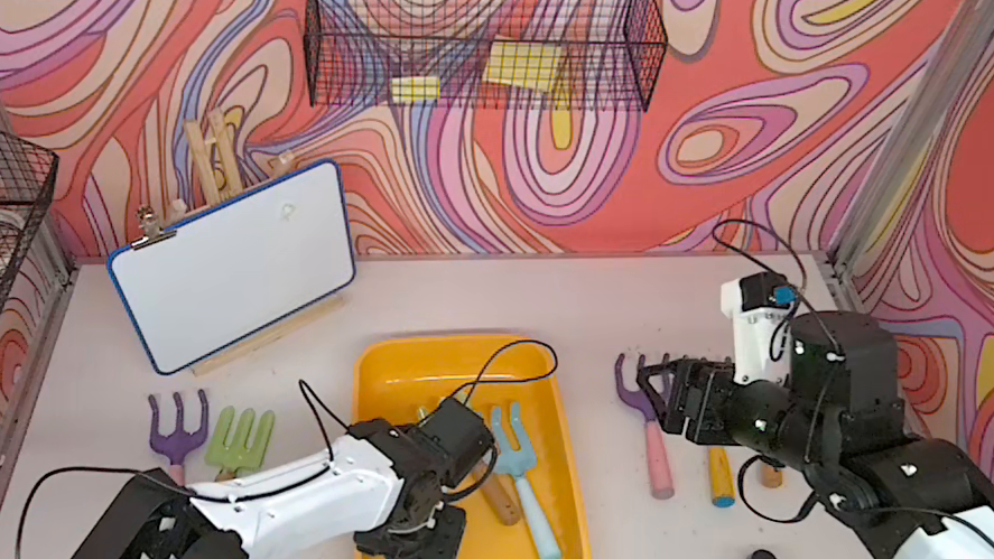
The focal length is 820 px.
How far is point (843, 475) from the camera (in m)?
0.55
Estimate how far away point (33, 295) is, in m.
1.21
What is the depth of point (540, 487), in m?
0.98
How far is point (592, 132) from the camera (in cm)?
111.1
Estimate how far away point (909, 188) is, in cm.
111.5
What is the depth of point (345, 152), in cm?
113.3
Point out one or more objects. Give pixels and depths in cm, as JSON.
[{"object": "wooden easel stand", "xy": [214, 146], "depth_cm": 92.3}, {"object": "blue framed whiteboard", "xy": [179, 287], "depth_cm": 92.8}]
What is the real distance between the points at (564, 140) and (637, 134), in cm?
9.9
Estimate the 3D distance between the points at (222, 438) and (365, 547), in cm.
30.2
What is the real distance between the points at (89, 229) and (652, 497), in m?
0.88
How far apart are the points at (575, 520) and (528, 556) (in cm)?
7.7
